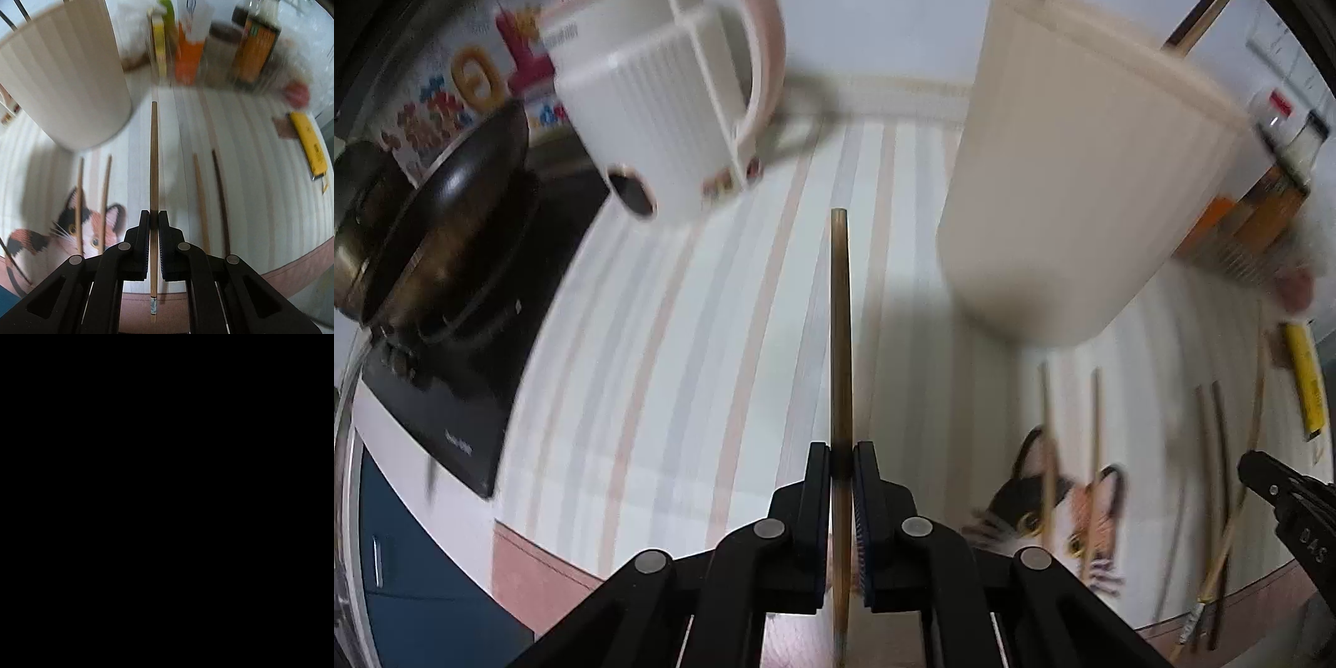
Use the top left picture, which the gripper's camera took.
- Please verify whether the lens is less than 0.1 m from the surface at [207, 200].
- No.
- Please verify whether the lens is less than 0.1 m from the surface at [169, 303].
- No.
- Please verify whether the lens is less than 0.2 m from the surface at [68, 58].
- Yes.
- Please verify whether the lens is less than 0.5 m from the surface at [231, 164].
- Yes.
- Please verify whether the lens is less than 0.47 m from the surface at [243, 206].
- Yes.
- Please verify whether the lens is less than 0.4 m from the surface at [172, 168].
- Yes.
